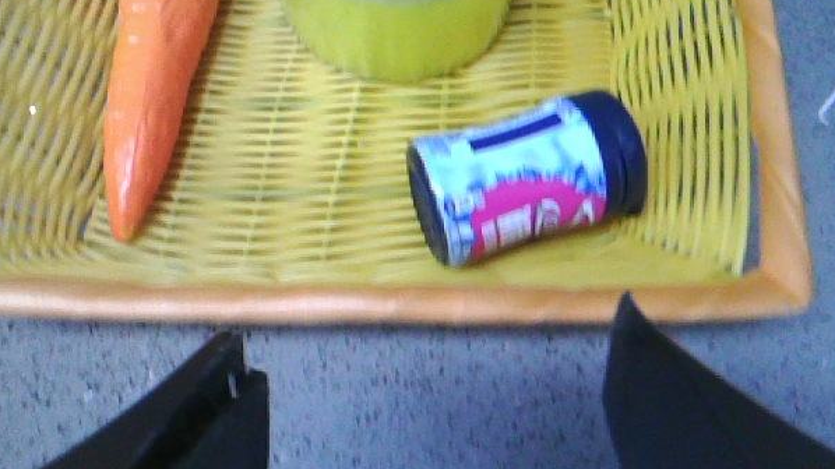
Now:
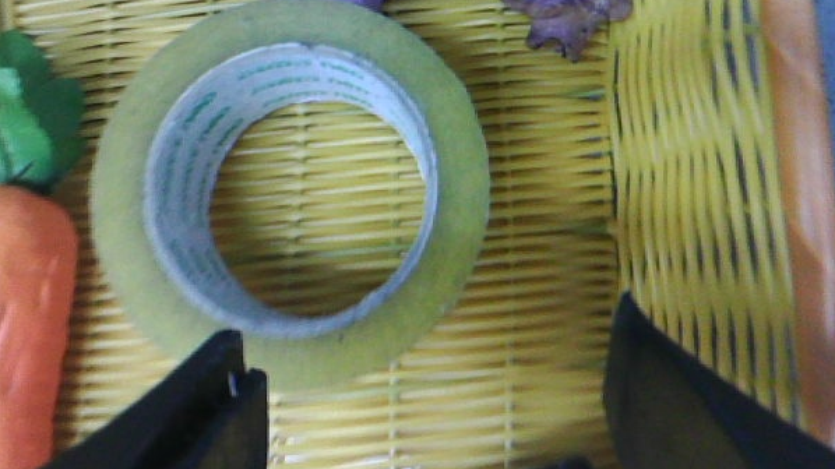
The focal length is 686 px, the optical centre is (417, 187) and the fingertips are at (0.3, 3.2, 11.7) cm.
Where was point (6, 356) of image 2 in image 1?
[174, 17]
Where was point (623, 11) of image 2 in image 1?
out of view
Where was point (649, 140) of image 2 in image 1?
out of view
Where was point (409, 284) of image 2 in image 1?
out of view
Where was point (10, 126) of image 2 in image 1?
out of view
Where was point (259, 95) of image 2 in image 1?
out of view
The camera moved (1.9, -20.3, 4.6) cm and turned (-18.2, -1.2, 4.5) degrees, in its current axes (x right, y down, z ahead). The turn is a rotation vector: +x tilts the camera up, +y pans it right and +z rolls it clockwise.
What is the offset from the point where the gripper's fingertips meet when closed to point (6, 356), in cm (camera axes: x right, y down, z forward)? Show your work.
Match in image 1: (174, 17)
Lens distortion: small
Corrected for the turn = (174, 17) rotated by (18.2, 1.2, -4.5) degrees = (134, -217)
Parallax in y = -217 - 356 = -573 px
Pixels from centre = -217 - 187 = -404 px
Depth = (focal length * move down - pixels from centre * move ahead) / parallax = (686 * (-20.3) - (-404) * 4.6) / (-573) = (-13925.8 - (-1858.4)) / (-573) = -12067.4 / (-573) = 21.1 cm
Right of the camera = (x - centre x) * depth / focal length = (6 - 417) * 21.1 / 686 = -12.6 cm
Down from the camera = (y - centre y) * depth / focal length = (356 - 187) * 21.1 / 686 = 5.2 cm
From the fingertips = (right, down, depth) - fingertips = (-12.6, 5.2, 21.1) - (0.3, 3.2, 11.7) = (-12.9, 2.0, 9.4) cm
Between the fingers? no
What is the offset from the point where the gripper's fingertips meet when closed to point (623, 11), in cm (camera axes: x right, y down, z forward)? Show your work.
Match in image 1: out of view, so can't triangulate
Depth by eye ~ 22.8 cm
Right of the camera = (x - centre x) * depth / focal length = (623 - 417) * 22.8 / 686 = 6.8 cm
Down from the camera = (y - centre y) * depth / focal length = (11 - 187) * 22.8 / 686 = -5.8 cm
From the fingertips = (right, down, depth) - fingertips = (6.8, -5.8, 22.8) - (0.3, 3.2, 11.7) = (6.5, -9.0, 11.1) cm
Between the fingers? no
